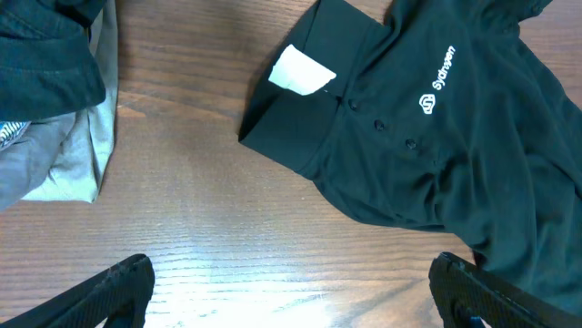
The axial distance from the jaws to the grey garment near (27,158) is 109 millimeters.
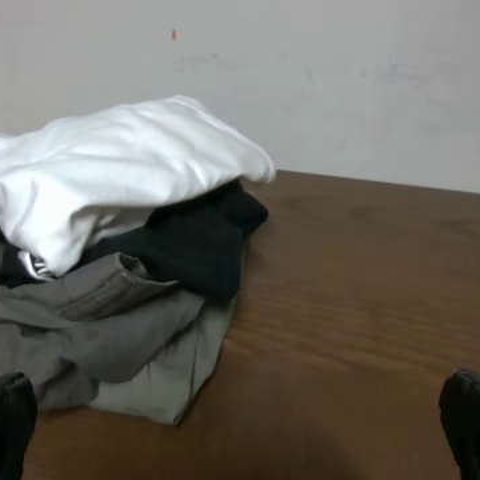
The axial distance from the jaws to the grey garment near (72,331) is 126 millimeters.
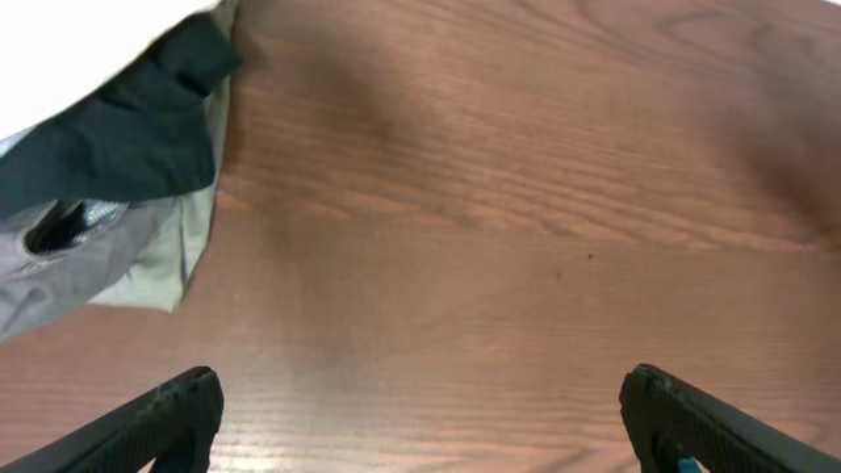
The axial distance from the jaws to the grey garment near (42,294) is 105 millimeters.
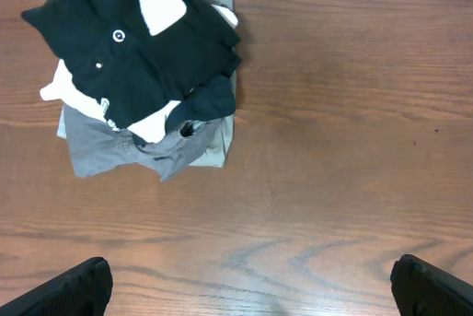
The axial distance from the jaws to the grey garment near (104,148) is 328 millimeters.
